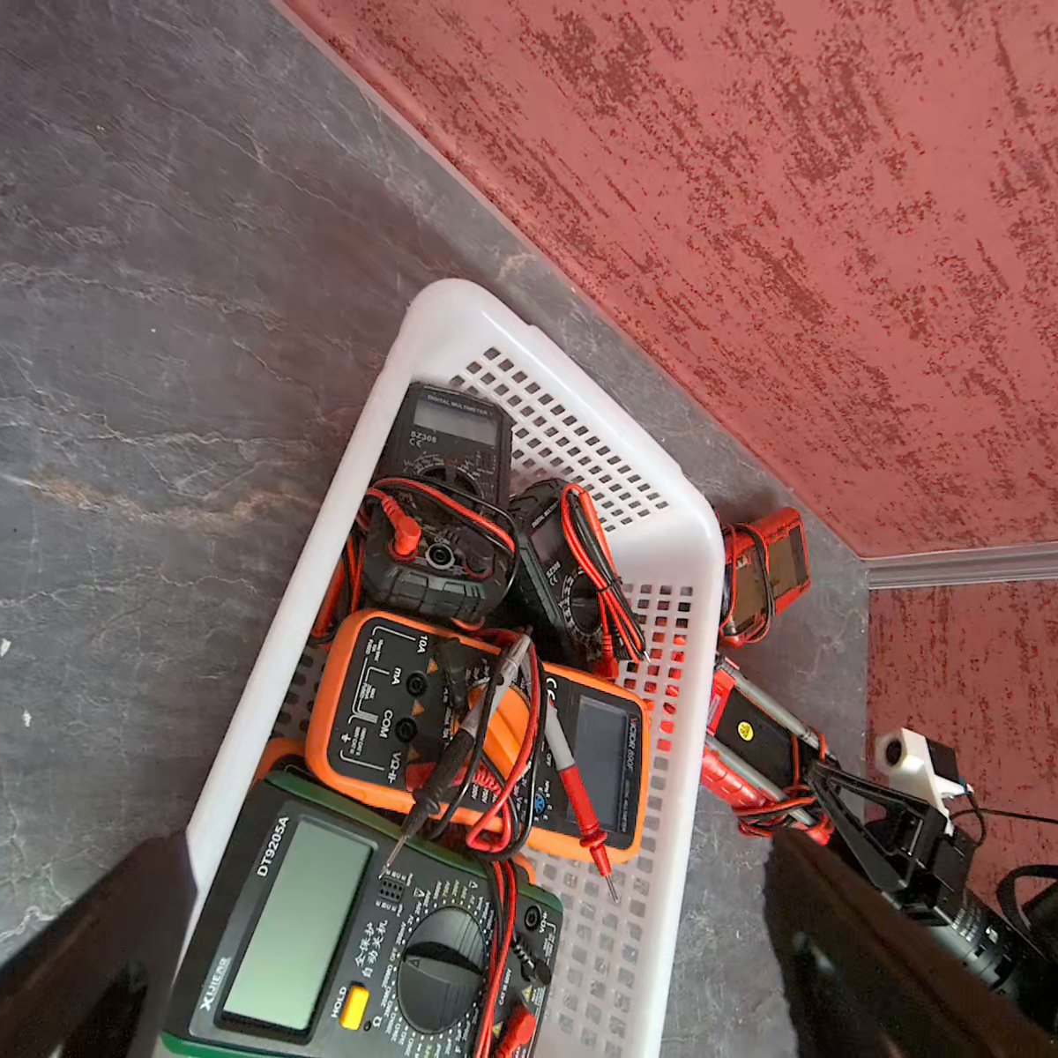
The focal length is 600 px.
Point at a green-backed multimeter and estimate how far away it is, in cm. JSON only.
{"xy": [335, 957], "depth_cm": 23.2}
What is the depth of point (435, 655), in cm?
27.8
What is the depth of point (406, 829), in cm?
22.7
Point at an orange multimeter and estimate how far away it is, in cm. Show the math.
Position in the image: (764, 585)
Edge pixels: (765, 634), (767, 516)
Size in the image = sqrt((767 - 765)^2 + (634 - 516)^2) = 118 px
Real size ≈ 10.9 cm
Depth = focal length * real size / size in the image = 600 * 10.9 / 118 = 55.4 cm
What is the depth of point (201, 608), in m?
0.292
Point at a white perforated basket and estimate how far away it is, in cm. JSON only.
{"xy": [465, 343], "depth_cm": 30.6}
